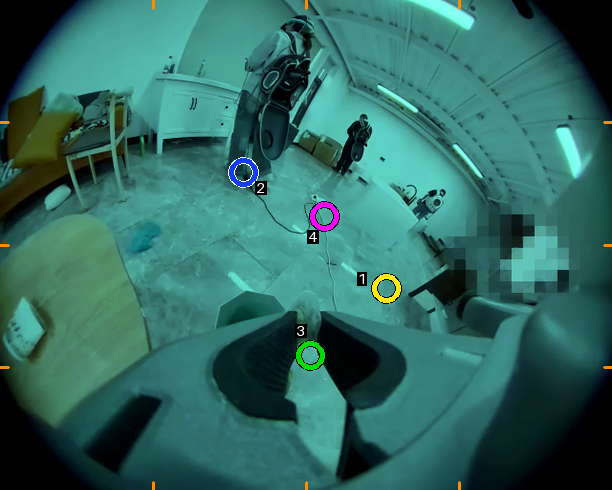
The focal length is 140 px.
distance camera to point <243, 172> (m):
1.27
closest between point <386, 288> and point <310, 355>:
point <310, 355>
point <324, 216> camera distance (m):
1.54
